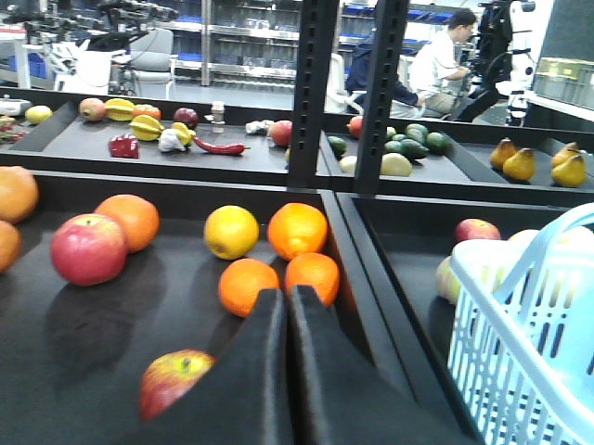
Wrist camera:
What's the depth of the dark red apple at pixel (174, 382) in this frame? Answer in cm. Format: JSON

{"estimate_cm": 37.0}

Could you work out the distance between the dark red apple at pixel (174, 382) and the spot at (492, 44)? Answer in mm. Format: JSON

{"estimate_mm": 2559}

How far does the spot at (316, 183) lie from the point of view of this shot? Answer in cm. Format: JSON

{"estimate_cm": 94.1}

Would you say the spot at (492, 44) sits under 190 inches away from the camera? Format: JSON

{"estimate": true}

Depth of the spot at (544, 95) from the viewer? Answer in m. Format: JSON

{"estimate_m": 2.688}

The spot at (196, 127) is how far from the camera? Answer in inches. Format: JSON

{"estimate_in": 59.8}

